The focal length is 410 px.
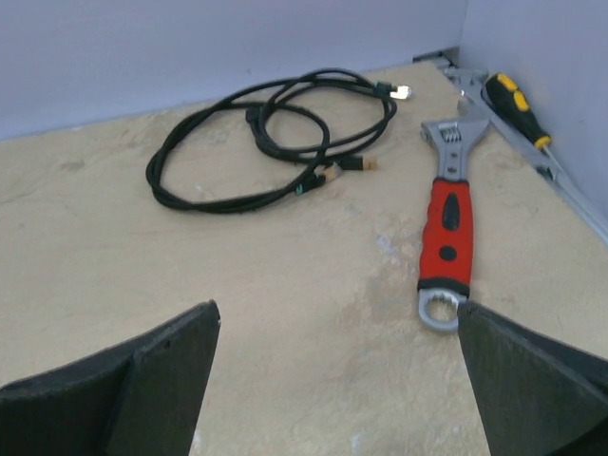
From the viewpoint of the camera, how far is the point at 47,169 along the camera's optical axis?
1.357 ft

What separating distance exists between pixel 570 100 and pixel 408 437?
331mm

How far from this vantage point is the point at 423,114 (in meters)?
0.414

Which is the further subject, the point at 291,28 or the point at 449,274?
the point at 291,28

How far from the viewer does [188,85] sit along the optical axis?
0.489 metres

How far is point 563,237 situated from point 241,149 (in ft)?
0.948

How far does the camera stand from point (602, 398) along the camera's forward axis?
6.2cm

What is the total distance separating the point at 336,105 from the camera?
1.427ft

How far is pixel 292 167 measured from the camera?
376mm

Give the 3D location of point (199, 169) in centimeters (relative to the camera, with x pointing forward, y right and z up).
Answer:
(38.9, -9.5, 5.3)

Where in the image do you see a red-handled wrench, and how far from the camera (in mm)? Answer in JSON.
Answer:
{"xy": [446, 229], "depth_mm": 287}

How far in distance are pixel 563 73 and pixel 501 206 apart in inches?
6.04

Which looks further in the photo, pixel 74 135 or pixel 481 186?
pixel 74 135

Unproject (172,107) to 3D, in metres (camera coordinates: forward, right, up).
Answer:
(0.499, -0.152, 0.140)

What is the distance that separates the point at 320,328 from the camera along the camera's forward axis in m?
0.264

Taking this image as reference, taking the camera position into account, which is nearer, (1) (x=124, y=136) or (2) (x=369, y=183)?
(2) (x=369, y=183)

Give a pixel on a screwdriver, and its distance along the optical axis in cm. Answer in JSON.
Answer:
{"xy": [516, 108], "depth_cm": 40.8}

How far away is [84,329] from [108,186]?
148 mm

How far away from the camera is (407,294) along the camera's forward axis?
10.72 inches

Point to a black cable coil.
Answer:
(266, 142)
